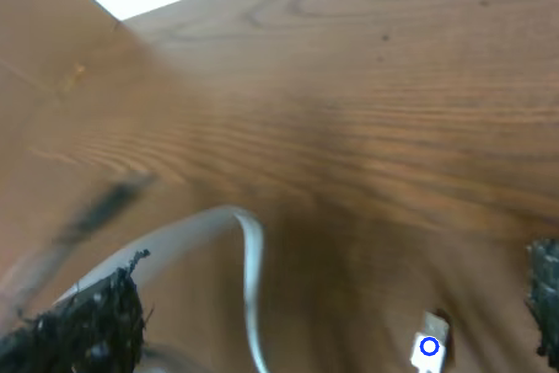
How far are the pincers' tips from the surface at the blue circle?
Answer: It's 13.6 centimeters.
